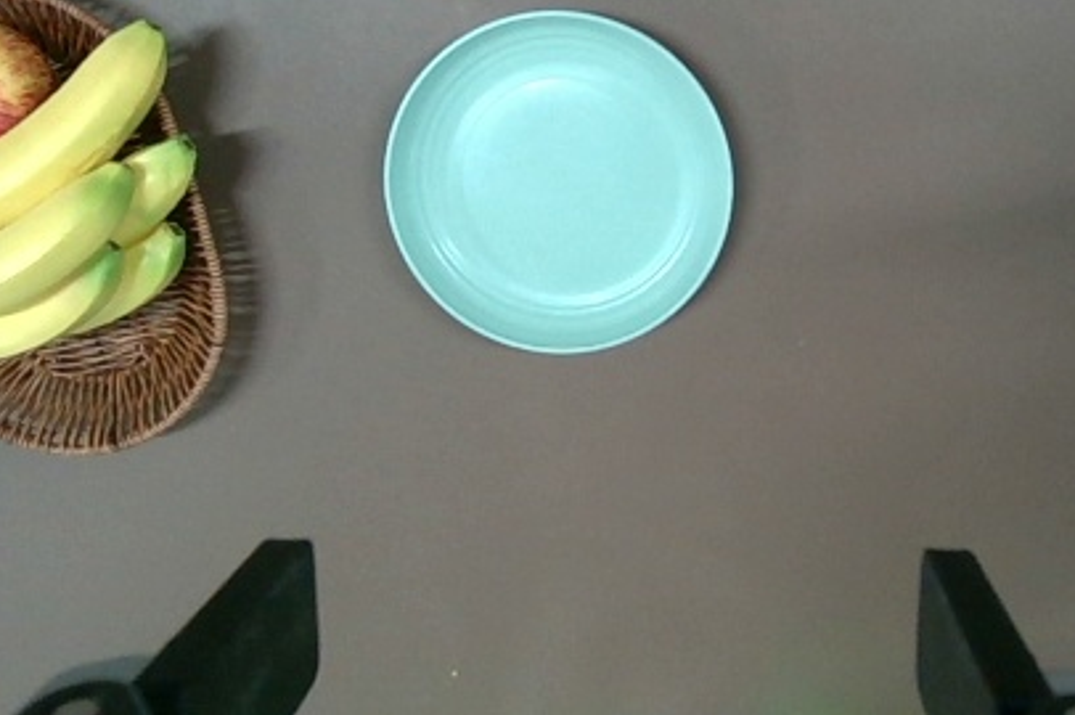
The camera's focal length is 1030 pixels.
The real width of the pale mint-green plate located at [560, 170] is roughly 19.7 cm.
